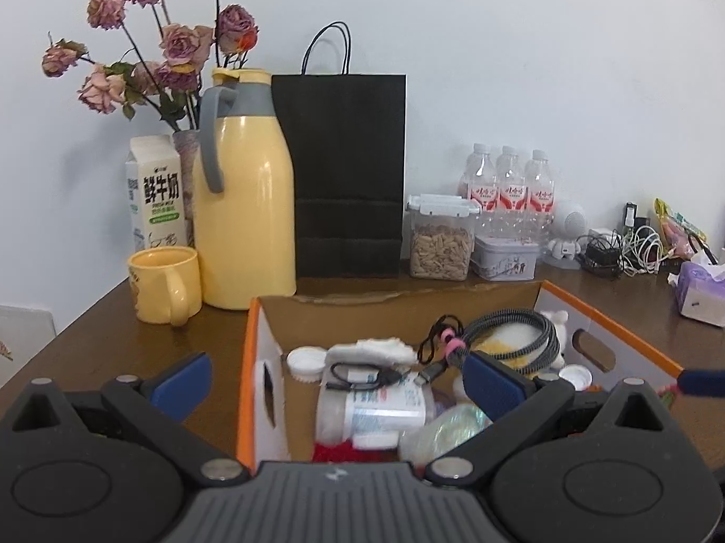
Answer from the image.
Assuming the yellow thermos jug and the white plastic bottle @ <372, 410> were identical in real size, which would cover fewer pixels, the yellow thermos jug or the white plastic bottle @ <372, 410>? the yellow thermos jug
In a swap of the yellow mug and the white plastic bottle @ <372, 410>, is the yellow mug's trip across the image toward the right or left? right
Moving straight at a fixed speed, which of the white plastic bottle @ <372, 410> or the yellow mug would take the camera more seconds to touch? the yellow mug
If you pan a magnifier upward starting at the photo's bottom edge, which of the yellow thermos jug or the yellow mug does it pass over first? the yellow mug
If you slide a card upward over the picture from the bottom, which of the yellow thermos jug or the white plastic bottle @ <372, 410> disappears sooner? the white plastic bottle
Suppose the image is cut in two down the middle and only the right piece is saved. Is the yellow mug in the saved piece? no
